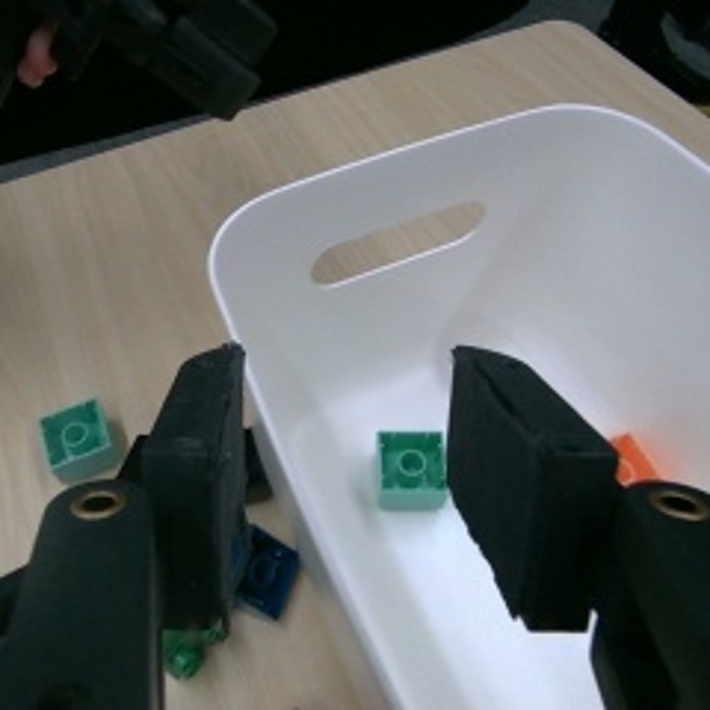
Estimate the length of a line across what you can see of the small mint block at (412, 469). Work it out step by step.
Actual span ≈ 3.6 cm
Edge pixels: (412, 433), (412, 510)
Span in pixels = 510 - 433 = 77 px
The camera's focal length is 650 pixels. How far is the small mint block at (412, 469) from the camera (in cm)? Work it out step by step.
Distance = focal length * actual span / span in pixels = 650 * 3.6 / 77 = 30.4 cm
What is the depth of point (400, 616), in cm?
28.3
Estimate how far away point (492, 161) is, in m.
0.260
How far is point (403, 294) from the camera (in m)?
0.307
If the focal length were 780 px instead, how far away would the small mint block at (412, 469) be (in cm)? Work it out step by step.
Distance = focal length * actual span / span in pixels = 780 * 3.6 / 77 = 36.5 cm
